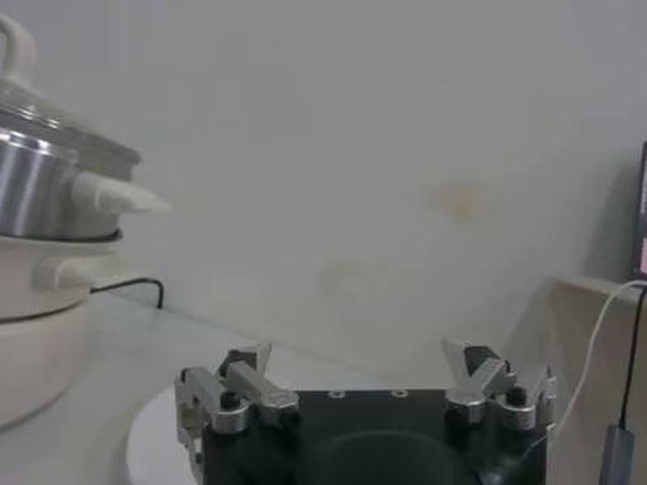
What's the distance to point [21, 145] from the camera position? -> 26.9 cm
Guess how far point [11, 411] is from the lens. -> 31.6 cm
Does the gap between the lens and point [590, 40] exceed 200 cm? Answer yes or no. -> No
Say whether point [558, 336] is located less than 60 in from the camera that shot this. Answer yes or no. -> Yes
